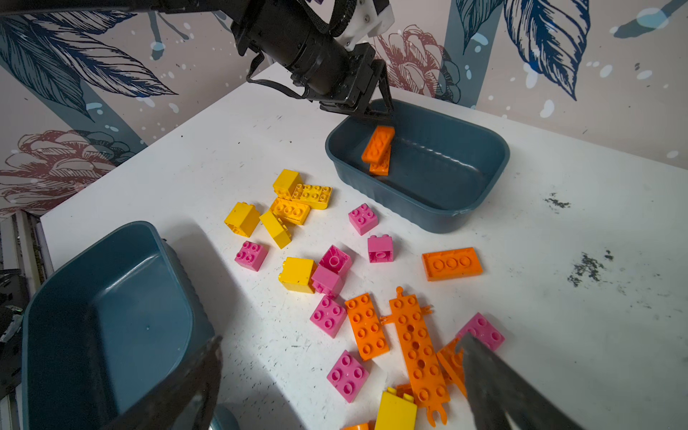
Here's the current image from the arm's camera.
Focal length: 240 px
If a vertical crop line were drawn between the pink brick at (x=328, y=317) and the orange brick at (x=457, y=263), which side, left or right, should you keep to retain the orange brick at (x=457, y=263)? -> Right.
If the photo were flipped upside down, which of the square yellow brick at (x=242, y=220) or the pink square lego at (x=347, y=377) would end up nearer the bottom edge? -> The square yellow brick.
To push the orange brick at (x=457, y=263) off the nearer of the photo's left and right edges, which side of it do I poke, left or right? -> Left.
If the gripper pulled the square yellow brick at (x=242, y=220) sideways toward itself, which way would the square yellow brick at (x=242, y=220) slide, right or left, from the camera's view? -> Right.
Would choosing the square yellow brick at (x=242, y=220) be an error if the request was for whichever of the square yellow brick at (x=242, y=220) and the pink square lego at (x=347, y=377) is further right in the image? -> Yes.
